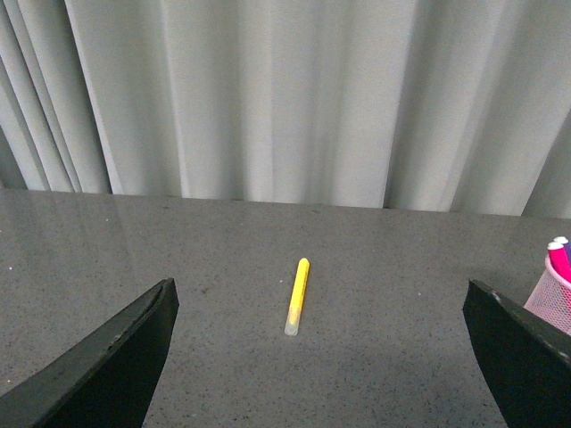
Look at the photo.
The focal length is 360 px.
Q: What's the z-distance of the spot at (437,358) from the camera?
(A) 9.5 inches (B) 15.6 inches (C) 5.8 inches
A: (B) 15.6 inches
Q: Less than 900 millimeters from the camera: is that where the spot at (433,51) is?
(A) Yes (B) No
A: (A) Yes
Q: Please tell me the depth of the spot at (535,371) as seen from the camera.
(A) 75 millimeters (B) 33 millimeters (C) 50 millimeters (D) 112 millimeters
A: (A) 75 millimeters
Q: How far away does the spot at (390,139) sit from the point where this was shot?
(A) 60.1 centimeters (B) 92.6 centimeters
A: (A) 60.1 centimeters
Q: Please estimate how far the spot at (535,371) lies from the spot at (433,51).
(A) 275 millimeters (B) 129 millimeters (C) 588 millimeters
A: (C) 588 millimeters
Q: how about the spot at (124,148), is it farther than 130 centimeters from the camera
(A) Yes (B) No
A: (B) No
